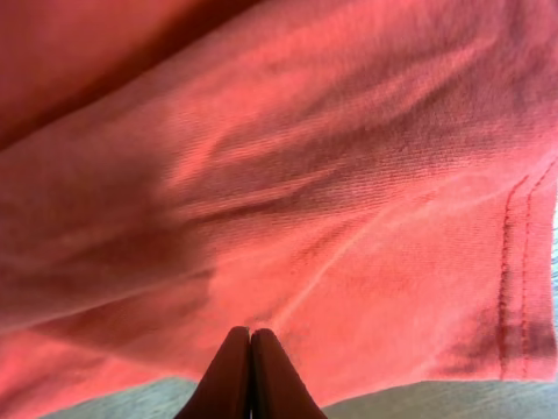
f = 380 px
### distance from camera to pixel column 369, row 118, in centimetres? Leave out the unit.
11

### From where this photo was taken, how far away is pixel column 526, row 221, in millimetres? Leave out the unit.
125

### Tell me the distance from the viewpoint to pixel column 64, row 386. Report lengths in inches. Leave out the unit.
6

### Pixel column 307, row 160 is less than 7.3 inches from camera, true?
Yes

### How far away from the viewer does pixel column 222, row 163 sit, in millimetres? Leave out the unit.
116

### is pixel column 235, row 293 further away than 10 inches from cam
No

